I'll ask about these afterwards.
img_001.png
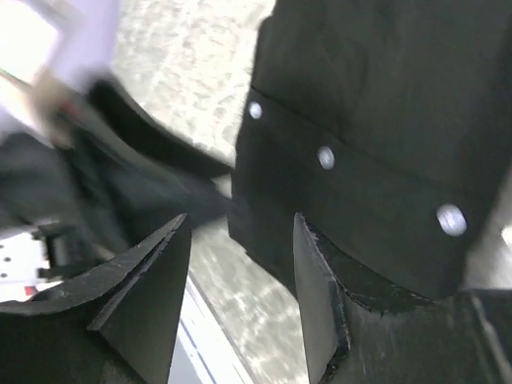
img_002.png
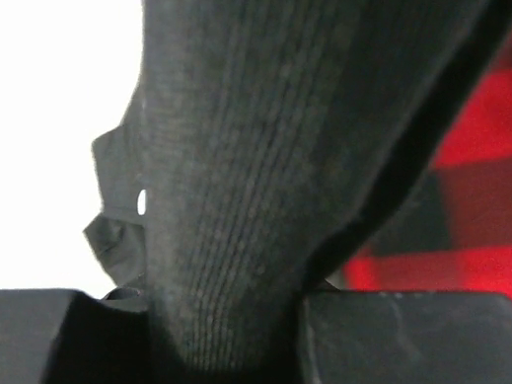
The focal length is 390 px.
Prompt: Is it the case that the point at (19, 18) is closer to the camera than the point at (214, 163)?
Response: no

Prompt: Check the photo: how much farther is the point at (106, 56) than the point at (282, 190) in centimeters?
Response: ~21.8 centimeters

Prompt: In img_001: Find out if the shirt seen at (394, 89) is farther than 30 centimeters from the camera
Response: no

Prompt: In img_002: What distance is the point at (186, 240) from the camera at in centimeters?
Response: ~6.1 centimeters

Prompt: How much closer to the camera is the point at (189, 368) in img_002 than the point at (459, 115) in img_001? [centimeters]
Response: 14.1 centimeters

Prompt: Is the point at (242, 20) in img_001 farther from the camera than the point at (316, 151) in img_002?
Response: yes

